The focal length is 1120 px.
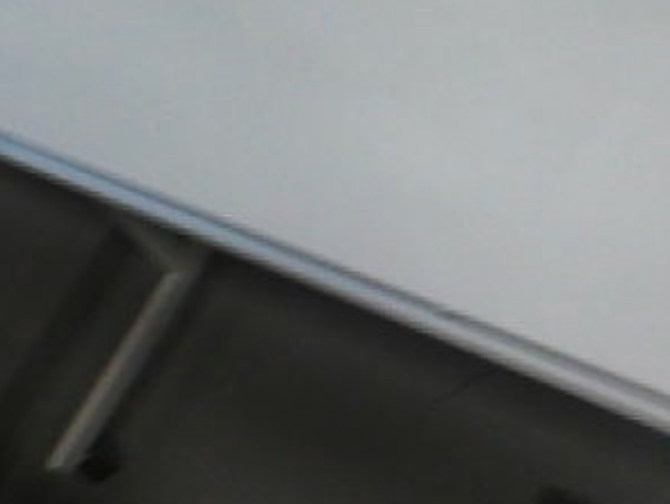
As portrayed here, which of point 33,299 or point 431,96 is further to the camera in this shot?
point 33,299

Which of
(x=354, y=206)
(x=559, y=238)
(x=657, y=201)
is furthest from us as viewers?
(x=354, y=206)

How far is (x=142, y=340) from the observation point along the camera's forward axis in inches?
52.69

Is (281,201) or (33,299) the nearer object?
(281,201)

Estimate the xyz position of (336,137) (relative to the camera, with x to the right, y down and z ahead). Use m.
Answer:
(0.000, -0.047, 0.474)

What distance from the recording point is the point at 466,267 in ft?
1.530

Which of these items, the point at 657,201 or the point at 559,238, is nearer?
the point at 657,201

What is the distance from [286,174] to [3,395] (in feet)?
2.930

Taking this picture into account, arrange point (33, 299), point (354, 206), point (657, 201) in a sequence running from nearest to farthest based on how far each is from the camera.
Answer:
point (657, 201) < point (354, 206) < point (33, 299)

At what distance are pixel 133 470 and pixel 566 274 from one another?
94.7cm

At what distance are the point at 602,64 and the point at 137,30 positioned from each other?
0.738 feet

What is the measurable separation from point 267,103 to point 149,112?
8.1cm

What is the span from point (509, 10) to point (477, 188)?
74 millimetres

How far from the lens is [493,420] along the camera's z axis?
119.1 cm

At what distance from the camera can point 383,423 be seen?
1.228 m

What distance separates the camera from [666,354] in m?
0.429

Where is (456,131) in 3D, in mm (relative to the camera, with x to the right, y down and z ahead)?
(46, -45, 432)

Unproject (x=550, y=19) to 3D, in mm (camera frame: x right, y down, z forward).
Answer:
(71, -77, 387)

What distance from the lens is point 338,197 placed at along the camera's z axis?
492mm

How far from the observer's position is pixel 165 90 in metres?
0.525

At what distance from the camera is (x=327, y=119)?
47.1 centimetres

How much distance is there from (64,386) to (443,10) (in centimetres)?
102.6

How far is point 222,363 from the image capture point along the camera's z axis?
1324 mm
